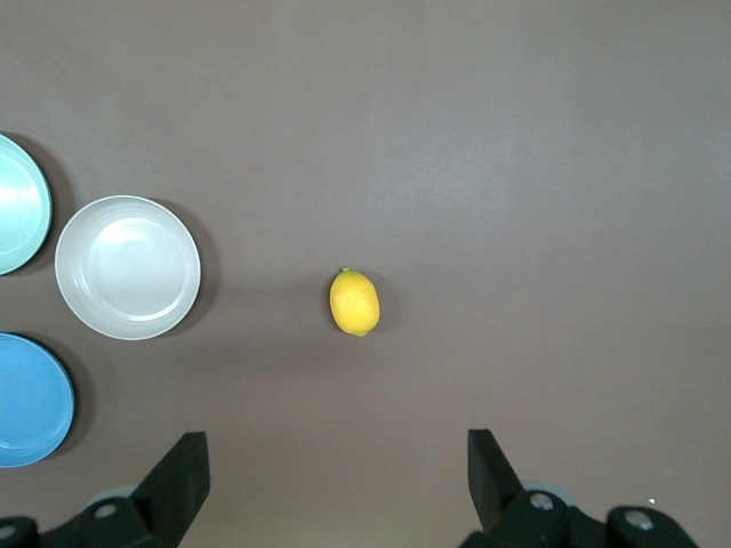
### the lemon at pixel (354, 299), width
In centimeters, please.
6.2 centimeters

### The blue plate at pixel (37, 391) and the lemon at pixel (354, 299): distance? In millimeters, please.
488 millimeters

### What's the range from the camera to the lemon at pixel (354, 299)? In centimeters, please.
56.0 centimeters

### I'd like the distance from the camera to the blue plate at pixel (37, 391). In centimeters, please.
63.4 centimeters

